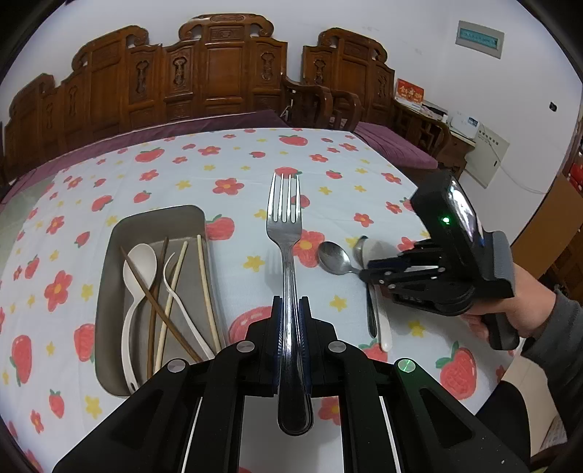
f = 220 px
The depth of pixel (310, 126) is 81.0 cm.
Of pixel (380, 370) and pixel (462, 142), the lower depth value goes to pixel (380, 370).
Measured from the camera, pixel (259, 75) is 96.1 cm away.
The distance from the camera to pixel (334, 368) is 7.2 cm.
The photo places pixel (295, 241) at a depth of 15.7 cm.
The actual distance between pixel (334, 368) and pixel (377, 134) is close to 129.5 cm.
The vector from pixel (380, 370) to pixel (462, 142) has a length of 178.4 cm.
